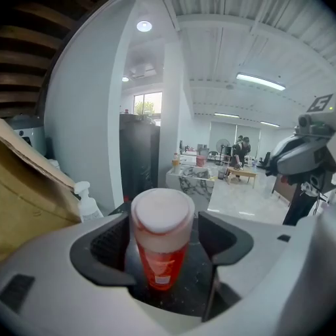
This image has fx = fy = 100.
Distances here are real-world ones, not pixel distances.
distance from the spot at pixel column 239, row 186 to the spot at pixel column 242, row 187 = 0.11 m
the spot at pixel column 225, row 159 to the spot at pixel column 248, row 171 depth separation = 1.88 m
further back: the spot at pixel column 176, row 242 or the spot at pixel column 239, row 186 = The spot at pixel column 239, row 186
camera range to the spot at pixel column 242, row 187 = 2.76 m
